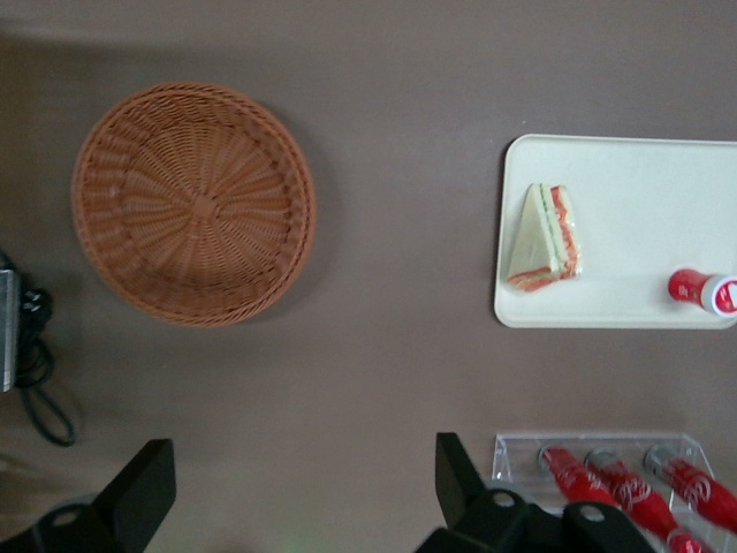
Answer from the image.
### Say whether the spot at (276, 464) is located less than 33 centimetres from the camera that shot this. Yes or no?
no

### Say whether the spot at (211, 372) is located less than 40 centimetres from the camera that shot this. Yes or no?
no

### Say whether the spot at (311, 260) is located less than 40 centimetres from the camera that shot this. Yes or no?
no

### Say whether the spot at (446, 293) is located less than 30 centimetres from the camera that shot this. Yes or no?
no

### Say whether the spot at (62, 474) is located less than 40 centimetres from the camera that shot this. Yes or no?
no

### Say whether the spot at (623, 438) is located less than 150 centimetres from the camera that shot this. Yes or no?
yes

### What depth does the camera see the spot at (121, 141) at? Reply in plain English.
Depth: 54.5 centimetres.

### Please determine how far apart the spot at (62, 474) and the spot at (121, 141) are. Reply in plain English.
Around 49.3 centimetres, point to point.

